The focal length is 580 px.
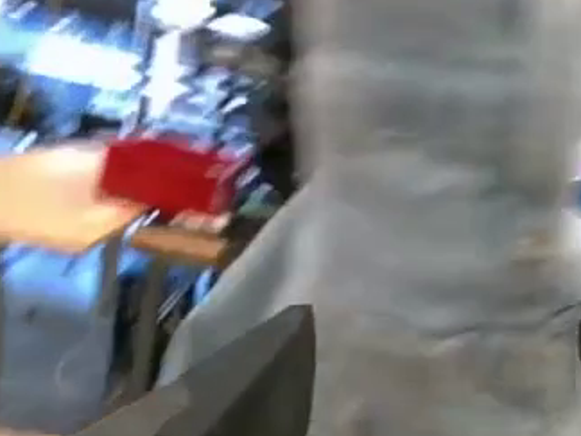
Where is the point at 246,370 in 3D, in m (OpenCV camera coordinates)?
(-0.005, 0.020, 0.079)

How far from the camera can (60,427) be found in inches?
87.12

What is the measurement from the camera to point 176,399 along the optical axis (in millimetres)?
72

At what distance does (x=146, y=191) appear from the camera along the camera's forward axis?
7.131 feet

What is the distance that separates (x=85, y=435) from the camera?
0.211 ft

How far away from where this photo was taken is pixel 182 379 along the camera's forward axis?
7.7 centimetres

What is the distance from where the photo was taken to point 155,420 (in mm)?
66

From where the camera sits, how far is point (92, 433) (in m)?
0.07

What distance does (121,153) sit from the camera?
219.0 centimetres

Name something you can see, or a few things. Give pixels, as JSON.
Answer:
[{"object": "cloth", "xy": [442, 262]}]
